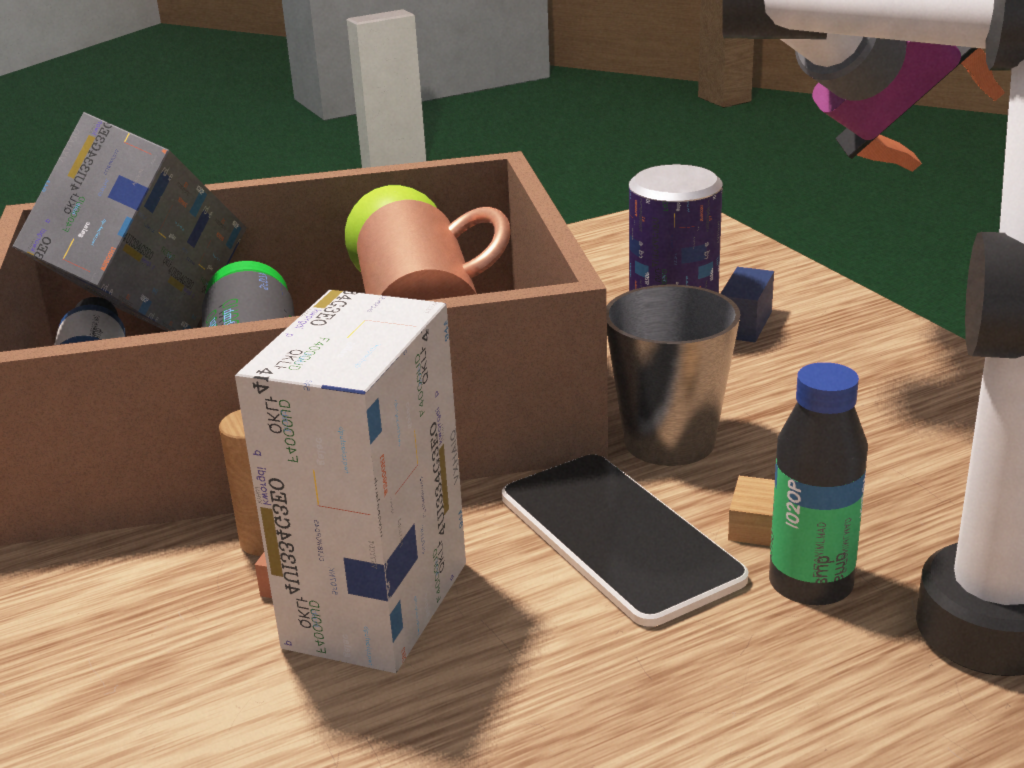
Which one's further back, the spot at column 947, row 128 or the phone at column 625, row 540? the spot at column 947, row 128
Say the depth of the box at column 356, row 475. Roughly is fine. 61 centimeters
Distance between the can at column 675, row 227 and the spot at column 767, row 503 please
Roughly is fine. 24 centimeters
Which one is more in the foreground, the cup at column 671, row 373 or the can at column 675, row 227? the cup
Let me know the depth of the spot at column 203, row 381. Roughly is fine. 75 centimeters
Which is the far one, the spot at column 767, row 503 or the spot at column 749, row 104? the spot at column 749, row 104
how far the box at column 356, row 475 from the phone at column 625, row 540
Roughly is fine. 20 centimeters
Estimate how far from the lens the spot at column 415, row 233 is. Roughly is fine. 82 centimeters
